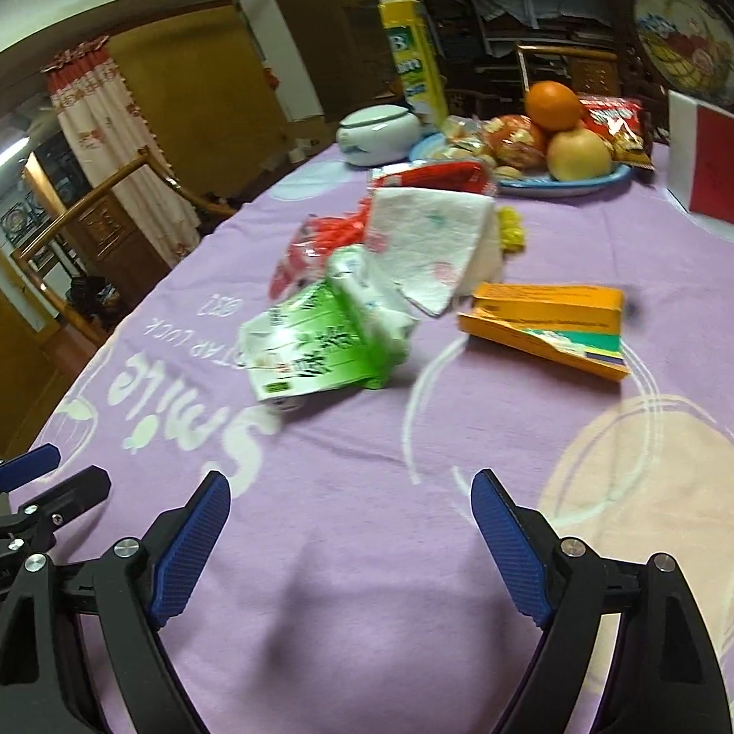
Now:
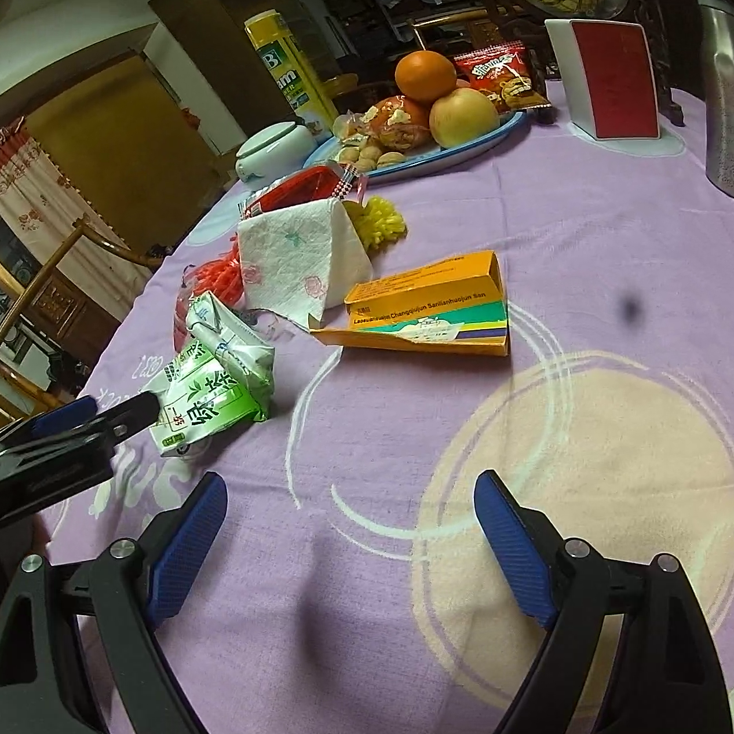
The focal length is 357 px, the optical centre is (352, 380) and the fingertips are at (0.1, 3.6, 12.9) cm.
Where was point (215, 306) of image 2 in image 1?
[367, 262]
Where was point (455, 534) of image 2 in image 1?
[568, 526]
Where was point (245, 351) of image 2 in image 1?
[391, 315]
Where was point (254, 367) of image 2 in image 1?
[397, 333]
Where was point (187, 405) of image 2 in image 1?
[293, 354]
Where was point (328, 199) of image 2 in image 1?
[481, 195]
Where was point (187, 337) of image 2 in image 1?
[291, 286]
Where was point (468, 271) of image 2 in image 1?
[601, 302]
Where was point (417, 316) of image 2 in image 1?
[542, 327]
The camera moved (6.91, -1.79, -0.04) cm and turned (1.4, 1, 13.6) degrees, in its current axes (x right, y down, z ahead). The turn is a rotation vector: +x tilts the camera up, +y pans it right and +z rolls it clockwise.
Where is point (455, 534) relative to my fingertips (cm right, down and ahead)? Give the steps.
Match in image 1: (568, 526)
Lens distortion: too large to triangulate
Depth ≈ 13.4 cm
Right of the camera ≈ 4.2 cm
Down from the camera ≈ 6.4 cm
Offset = (right, down, depth) − fingertips = (4.2, 6.4, 13.4) − (0.1, 3.6, 12.9) = (4.1, 2.8, 0.5) cm
Between the fingers? no
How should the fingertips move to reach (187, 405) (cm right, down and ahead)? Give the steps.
Match in image 1: (293, 354)
Lens distortion: too large to triangulate
Depth ≈ 22.2 cm
Right of the camera ≈ -11.1 cm
Down from the camera ≈ 1.7 cm
Offset = (right, down, depth) − fingertips = (-11.1, 1.7, 22.2) − (0.1, 3.6, 12.9) = (-11.2, -1.9, 9.3) cm
Between the fingers? no
